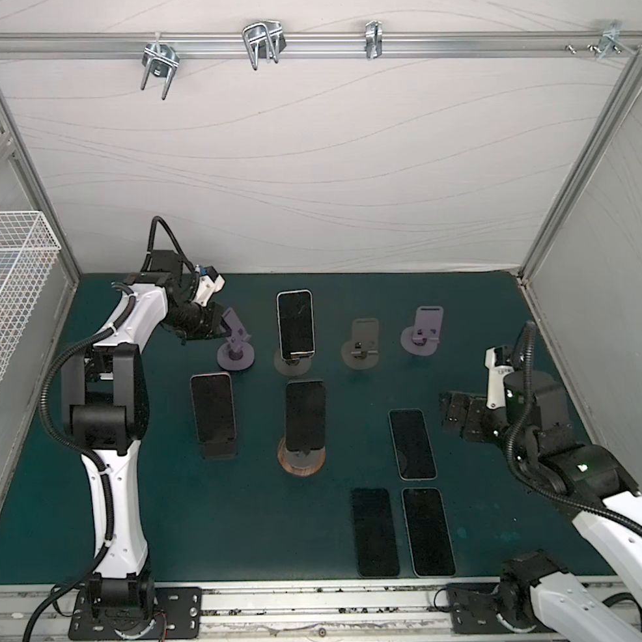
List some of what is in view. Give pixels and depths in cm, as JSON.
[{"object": "phone from grey stand", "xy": [426, 518], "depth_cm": 84.2}, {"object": "phone on white stand", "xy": [293, 308], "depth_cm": 98.0}, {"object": "white round phone stand", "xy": [295, 365], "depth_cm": 106.5}, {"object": "phone on wooden stand", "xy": [305, 398], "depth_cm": 82.5}, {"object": "metal u-bolt on crossbar", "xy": [262, 40], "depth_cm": 79.4}, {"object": "wooden round phone stand", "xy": [299, 463], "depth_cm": 91.1}]
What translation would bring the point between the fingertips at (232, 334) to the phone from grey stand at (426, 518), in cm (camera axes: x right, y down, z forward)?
36.1, 32.0, -16.4
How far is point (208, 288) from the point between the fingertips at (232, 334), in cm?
11.3
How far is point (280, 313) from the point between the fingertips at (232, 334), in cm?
11.4
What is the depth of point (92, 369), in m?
0.624
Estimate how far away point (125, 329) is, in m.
0.643
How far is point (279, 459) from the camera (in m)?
0.918
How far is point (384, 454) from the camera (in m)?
0.927
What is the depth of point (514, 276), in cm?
126.7
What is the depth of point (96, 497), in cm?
61.6
